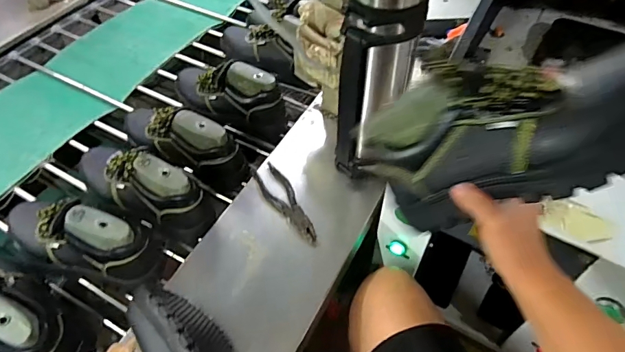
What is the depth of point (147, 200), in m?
0.714
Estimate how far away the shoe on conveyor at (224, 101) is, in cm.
92.7
